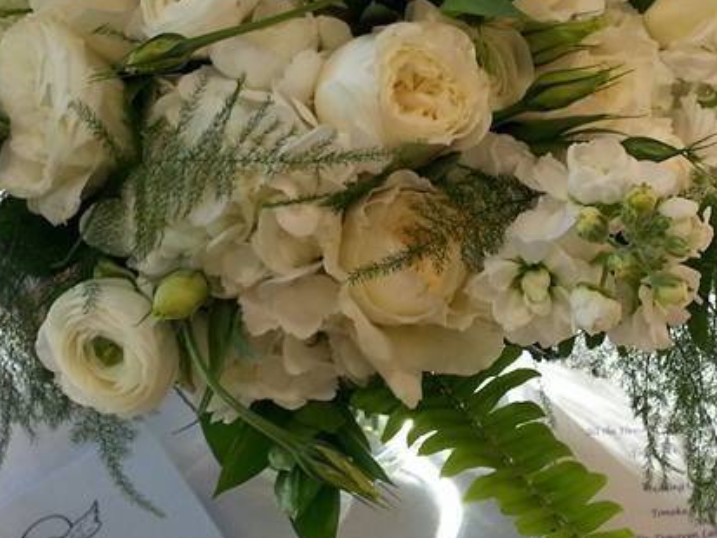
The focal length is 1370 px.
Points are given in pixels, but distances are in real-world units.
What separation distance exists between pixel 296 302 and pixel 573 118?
0.16m

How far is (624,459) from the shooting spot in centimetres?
92

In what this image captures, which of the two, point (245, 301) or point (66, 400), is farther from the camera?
point (66, 400)

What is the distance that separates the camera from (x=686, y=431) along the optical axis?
2.53 ft

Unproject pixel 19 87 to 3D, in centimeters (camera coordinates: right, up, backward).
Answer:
(-16, 9, -65)

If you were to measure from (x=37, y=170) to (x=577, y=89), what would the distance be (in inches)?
10.3

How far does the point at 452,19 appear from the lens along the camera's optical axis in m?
0.64

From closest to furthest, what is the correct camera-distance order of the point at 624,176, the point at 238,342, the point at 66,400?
the point at 624,176
the point at 238,342
the point at 66,400

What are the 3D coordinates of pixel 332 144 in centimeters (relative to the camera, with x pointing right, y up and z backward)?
(-1, 6, -62)

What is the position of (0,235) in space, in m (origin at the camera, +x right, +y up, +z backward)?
(-0.19, 0.02, -0.74)

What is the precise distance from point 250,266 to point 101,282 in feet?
0.27

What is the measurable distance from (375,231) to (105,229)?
0.14 m

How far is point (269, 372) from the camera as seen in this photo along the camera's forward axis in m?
0.69

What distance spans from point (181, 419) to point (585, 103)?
45cm

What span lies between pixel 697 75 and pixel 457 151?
5.2 inches

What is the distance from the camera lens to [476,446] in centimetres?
71

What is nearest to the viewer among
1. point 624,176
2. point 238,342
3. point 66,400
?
point 624,176

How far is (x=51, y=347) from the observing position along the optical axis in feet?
2.22

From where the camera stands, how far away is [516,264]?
62 cm

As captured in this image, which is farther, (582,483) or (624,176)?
(582,483)

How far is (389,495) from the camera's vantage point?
37.4 inches

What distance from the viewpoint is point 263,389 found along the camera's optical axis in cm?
69

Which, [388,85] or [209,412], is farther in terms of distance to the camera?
[209,412]
